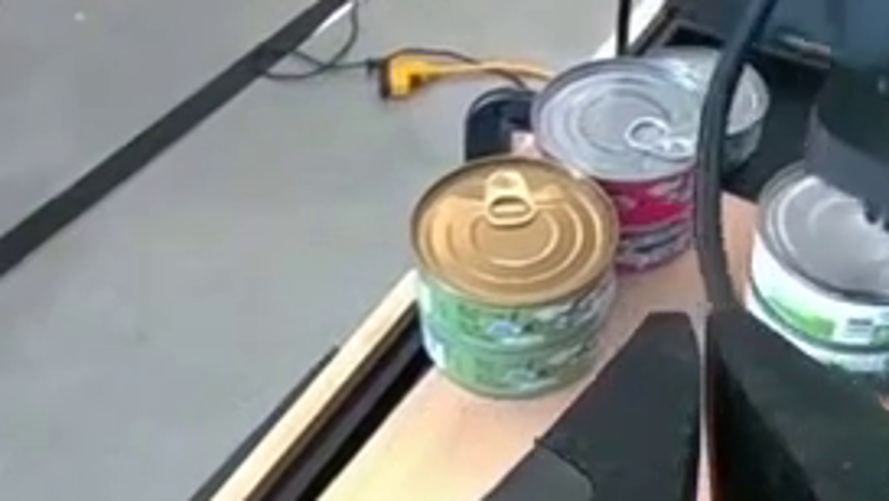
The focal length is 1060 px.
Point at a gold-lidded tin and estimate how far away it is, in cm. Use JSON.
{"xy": [516, 271], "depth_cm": 41.5}
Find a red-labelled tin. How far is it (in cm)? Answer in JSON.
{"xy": [646, 151], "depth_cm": 47.5}
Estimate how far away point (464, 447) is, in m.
0.425
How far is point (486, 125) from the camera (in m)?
0.610
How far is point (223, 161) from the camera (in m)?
1.771
